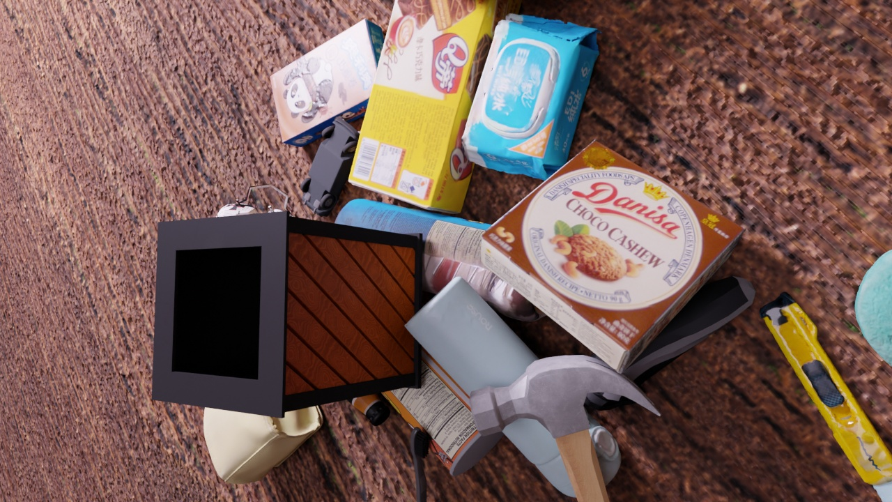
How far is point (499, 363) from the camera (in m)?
0.509
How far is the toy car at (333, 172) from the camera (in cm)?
71.7
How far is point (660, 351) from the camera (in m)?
0.486
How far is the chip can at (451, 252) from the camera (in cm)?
61.5
